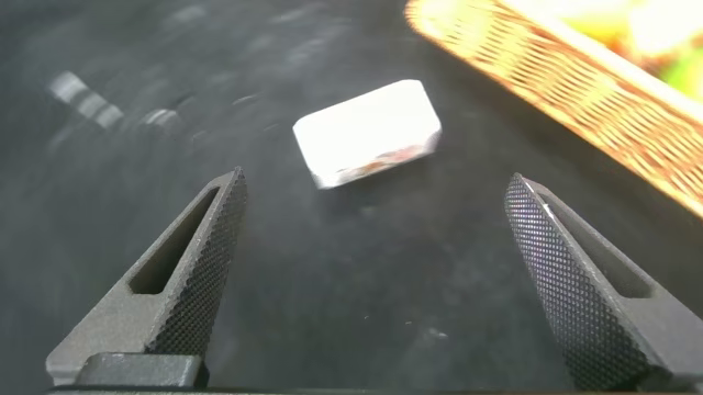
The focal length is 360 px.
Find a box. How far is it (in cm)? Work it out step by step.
Pixel: (368, 131)
Opposite edges: (355, 98), (383, 170)
Size in pixels = sqrt((383 - 355)**2 + (170 - 98)**2) = 77 px
Physical size ~ 5.3 cm
Depth = focal length * physical size / size in pixels = 360 * 5.3 / 77 = 24.8 cm
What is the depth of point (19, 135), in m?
0.281
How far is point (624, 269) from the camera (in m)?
0.086
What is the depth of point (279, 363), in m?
0.227
